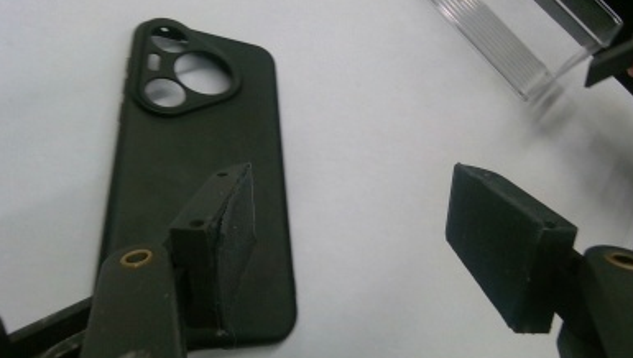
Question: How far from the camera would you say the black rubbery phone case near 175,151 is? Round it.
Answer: 16cm.

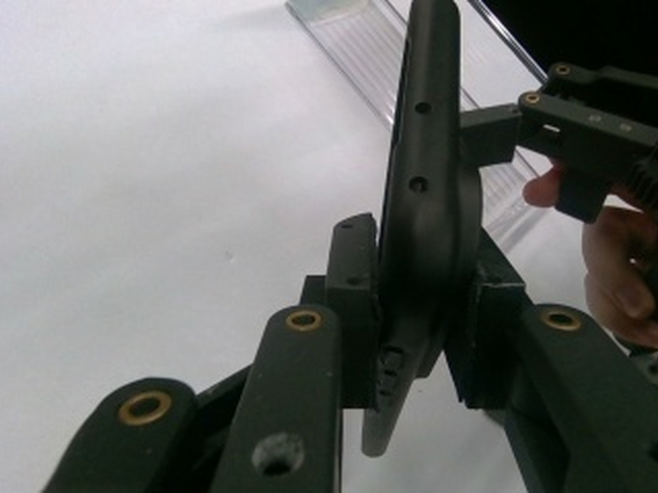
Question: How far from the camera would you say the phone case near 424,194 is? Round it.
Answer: 8cm.

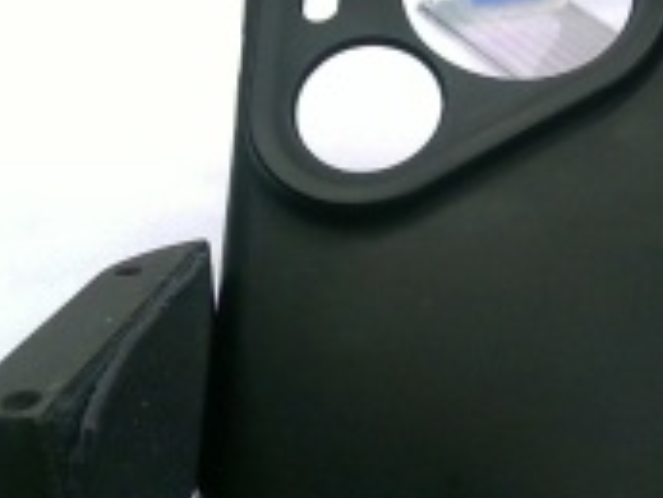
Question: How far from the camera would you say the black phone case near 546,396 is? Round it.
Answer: 8cm.

